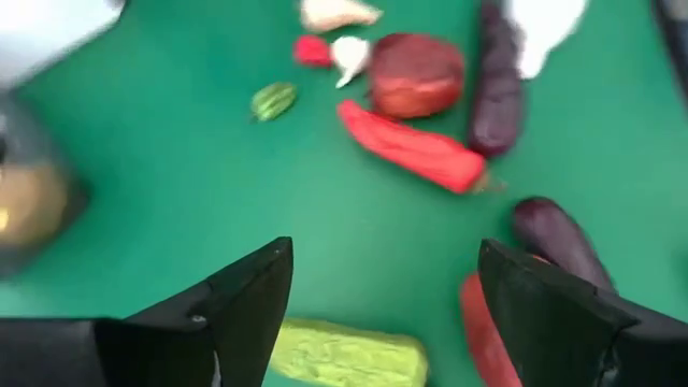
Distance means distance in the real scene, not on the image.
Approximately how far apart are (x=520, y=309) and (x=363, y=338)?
0.16 m

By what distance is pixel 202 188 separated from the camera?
32.9 centimetres

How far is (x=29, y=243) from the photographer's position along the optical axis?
1.022 feet

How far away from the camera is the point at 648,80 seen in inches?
11.52

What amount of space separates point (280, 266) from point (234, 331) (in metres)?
0.03

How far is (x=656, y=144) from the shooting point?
0.28 meters

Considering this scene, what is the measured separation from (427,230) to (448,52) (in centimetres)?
14.3

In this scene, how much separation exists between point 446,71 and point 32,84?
0.45 metres

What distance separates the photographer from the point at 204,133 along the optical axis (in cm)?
34.6

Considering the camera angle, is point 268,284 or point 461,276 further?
point 461,276

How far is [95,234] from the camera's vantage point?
32.7 centimetres

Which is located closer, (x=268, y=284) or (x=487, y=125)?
(x=268, y=284)

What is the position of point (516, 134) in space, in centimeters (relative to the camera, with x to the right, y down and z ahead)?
(13.2, -4.9, 27.1)

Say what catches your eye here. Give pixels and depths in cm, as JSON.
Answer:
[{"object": "ridged green cucumber", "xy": [346, 356], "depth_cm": 22.5}]

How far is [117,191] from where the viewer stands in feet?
1.11

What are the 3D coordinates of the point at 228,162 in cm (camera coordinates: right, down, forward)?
(-11.4, -3.3, 33.3)

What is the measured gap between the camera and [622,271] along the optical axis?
260 millimetres

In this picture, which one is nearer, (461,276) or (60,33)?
(461,276)
